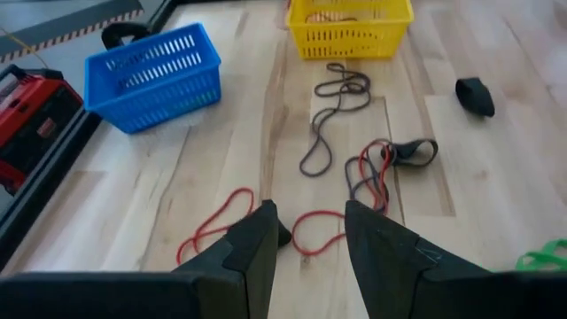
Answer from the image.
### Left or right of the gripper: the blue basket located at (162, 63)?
Left.

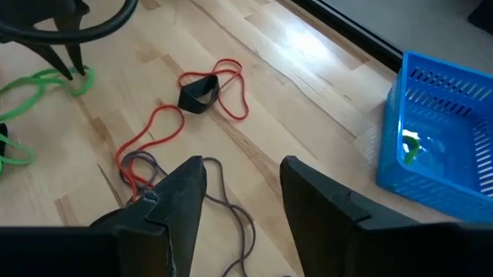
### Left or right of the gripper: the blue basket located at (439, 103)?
Right.

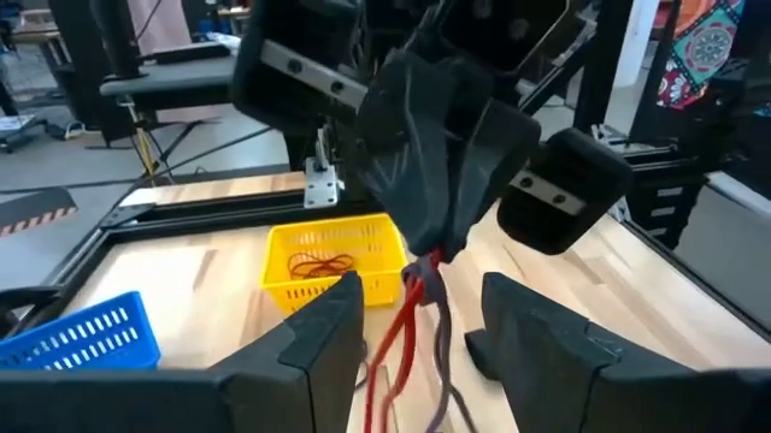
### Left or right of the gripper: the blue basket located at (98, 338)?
Left.

